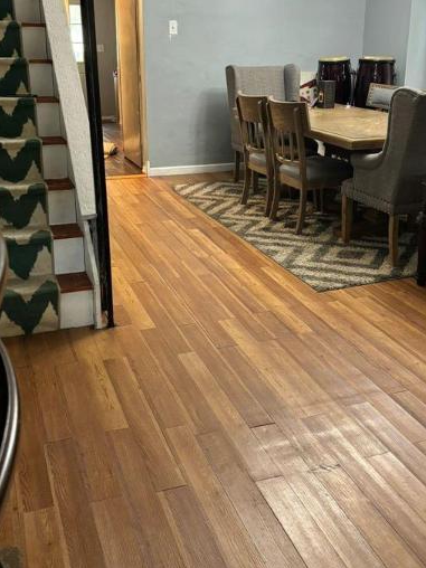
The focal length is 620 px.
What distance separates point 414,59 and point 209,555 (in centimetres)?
527

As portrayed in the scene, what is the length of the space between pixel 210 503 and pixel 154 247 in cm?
232

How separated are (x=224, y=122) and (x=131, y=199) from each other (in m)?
1.52

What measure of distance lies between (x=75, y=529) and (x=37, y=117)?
6.77 ft

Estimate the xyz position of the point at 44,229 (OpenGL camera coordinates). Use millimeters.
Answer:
(-786, 256, -2899)

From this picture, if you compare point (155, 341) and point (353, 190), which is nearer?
point (155, 341)

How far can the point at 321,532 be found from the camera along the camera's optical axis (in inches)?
70.3

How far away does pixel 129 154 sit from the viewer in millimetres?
6651

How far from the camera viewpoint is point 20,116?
10.1ft

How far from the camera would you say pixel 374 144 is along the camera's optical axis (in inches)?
145

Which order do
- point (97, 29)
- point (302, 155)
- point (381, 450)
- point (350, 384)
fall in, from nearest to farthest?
point (381, 450)
point (350, 384)
point (302, 155)
point (97, 29)

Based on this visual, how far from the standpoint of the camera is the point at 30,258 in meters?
2.85

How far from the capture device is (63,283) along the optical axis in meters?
2.87

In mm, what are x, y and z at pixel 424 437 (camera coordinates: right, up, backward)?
(733, -529, -2178)

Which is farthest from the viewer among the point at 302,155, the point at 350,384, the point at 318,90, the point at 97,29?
the point at 97,29

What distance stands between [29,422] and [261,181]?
4.03 metres

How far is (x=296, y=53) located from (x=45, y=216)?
4084 millimetres

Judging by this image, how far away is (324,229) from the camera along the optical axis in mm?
4349

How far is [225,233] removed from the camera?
14.2 feet

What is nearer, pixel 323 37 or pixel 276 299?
pixel 276 299

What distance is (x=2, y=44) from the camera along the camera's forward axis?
3.24m

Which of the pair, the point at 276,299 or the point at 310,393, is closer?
the point at 310,393

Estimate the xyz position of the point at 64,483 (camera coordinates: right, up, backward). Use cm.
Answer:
(-45, -61, -197)
